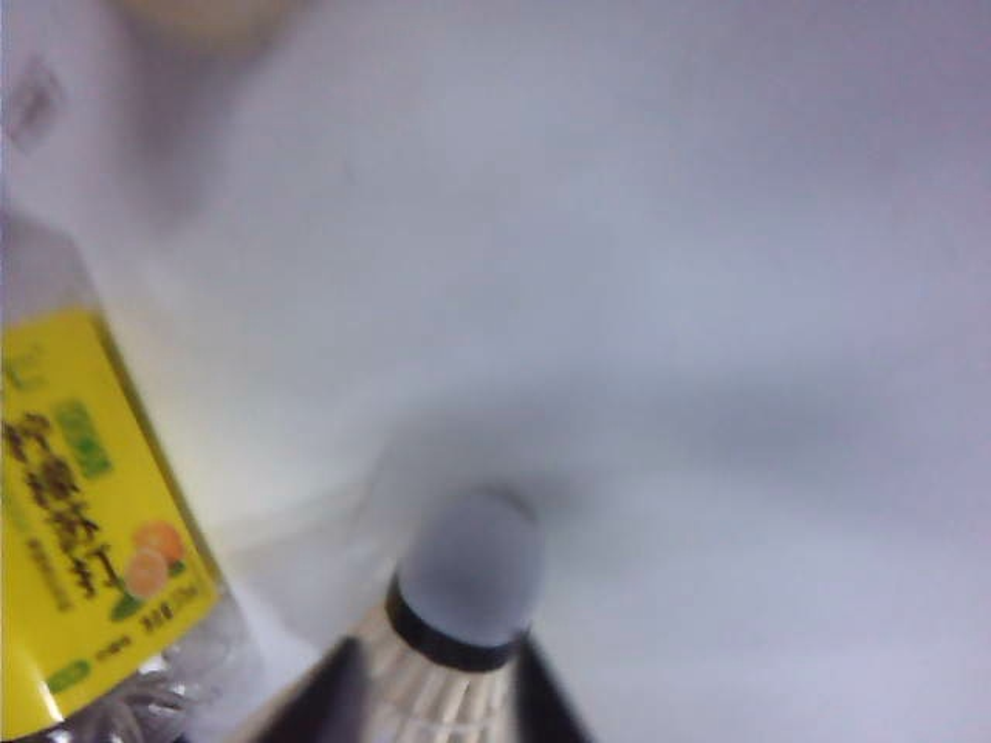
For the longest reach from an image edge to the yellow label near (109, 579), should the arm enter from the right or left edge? Right
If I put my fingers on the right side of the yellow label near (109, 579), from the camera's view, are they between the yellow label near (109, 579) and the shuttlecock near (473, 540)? Yes
